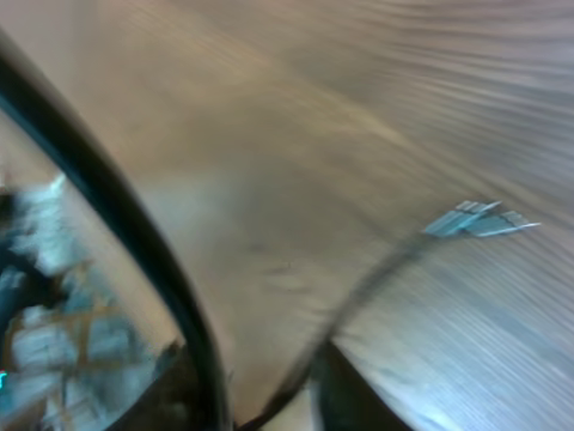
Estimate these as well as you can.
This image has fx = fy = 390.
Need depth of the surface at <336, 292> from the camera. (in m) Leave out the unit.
0.339

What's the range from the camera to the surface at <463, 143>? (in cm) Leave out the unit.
26.6

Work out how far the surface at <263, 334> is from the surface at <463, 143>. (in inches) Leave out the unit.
10.2

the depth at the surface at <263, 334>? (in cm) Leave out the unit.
39.9

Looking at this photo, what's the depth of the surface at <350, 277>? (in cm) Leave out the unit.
32.9

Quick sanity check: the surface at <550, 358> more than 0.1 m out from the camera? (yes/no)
yes

